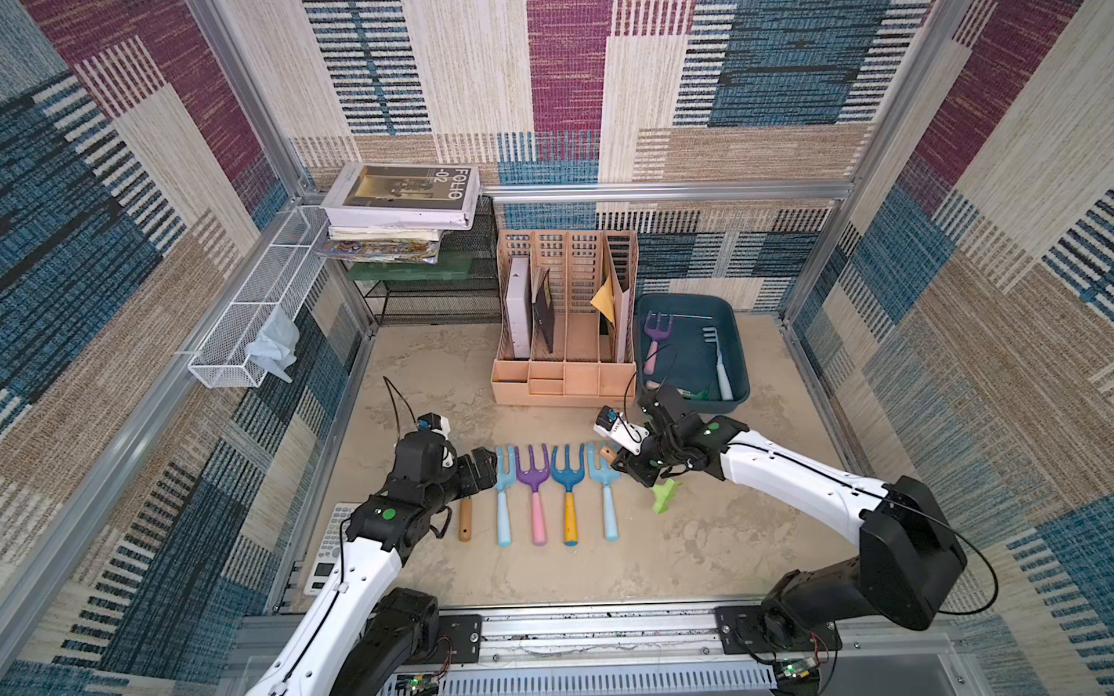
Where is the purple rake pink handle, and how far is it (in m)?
(535, 478), 0.933 m
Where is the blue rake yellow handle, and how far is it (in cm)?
(568, 478), 93.6 cm
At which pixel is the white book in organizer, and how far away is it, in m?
(518, 297), 0.986 m
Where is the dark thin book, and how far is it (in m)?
(543, 303), 1.130 m
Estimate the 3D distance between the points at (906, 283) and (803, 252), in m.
0.308
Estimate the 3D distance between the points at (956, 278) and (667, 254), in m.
0.572
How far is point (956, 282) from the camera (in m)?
0.739
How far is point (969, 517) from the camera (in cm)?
72.9
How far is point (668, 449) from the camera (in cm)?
70.0
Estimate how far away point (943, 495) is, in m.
0.779
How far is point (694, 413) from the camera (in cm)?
67.7
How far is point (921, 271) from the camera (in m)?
0.813
